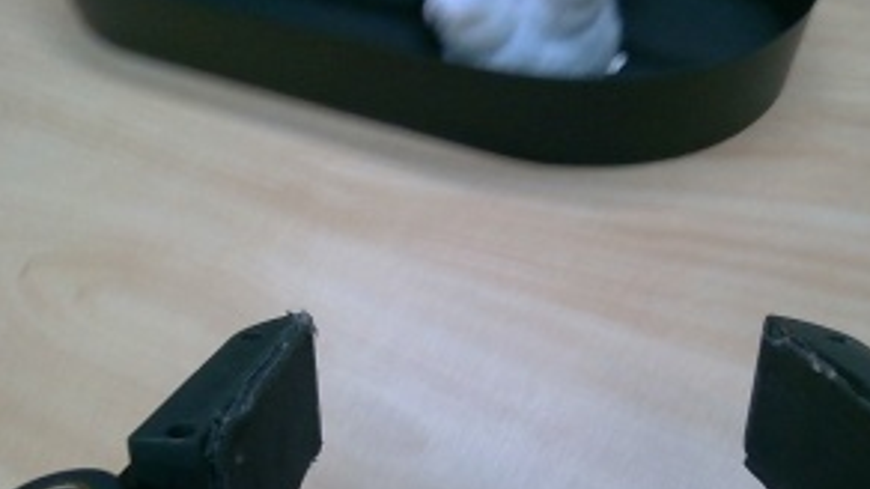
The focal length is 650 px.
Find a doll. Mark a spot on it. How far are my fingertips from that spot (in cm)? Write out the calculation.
Where the fingertips would meet: pixel (532, 371), depth ≈ 11.2 cm
Doll: pixel (528, 13), depth ≈ 18.3 cm
Ahead = object depth − fingertip depth = 18.3 − 11.2 = 7.1 cm
Right of the fingertips ≈ 0.5 cm
Down from the fingertips ≈ -9.7 cm
Straight-line distance = √(ahead² + right² + down²) = √(7.1² + 0.5² + (-9.7)²) = 12.0 cm
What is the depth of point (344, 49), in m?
0.191
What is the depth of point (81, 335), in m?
0.162
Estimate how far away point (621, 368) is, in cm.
15.0
